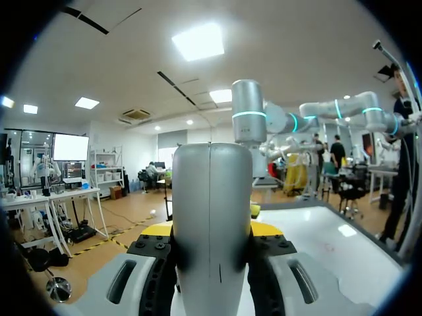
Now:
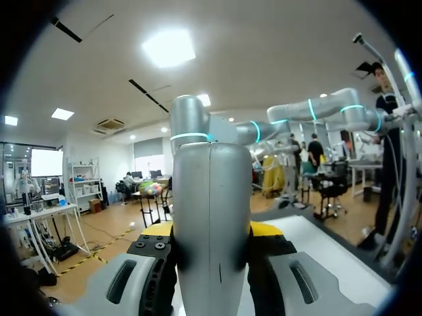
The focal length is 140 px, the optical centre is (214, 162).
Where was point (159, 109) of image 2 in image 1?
[186, 101]
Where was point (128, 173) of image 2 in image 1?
[151, 163]
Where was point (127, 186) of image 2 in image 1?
[149, 175]
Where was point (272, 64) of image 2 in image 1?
[298, 63]
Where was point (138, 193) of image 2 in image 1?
[163, 181]
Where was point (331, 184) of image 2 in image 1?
[351, 187]
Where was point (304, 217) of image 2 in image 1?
[328, 208]
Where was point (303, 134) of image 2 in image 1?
[326, 135]
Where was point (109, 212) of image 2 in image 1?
[130, 200]
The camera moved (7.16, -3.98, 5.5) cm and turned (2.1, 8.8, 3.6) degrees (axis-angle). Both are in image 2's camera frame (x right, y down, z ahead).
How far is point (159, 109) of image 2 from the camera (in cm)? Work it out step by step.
Match in image 1: (186, 101)
Lens distortion: too large to triangulate
Estimated depth: about 320.4 cm
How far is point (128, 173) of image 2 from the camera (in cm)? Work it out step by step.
Match in image 1: (151, 163)
Lens distortion: too large to triangulate
Estimated depth: about 486.5 cm
